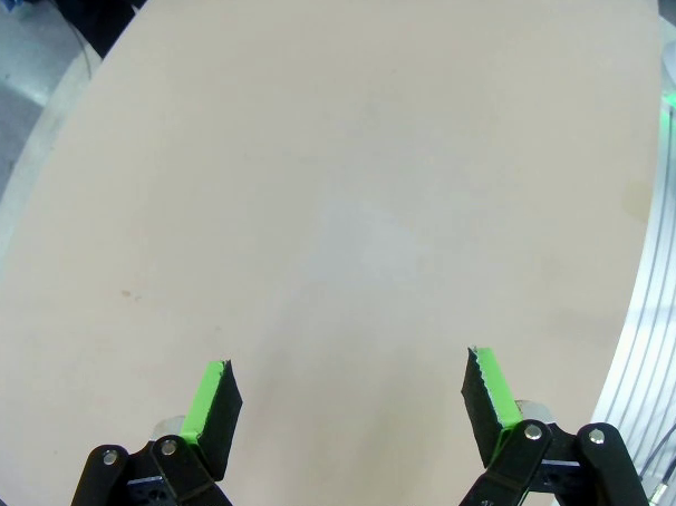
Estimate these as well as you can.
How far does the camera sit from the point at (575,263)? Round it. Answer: 13 inches
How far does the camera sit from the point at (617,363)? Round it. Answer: 17 inches
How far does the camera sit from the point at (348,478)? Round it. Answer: 12 inches
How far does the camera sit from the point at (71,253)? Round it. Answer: 13 inches
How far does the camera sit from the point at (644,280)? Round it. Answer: 18 inches
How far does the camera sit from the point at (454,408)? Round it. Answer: 12 inches
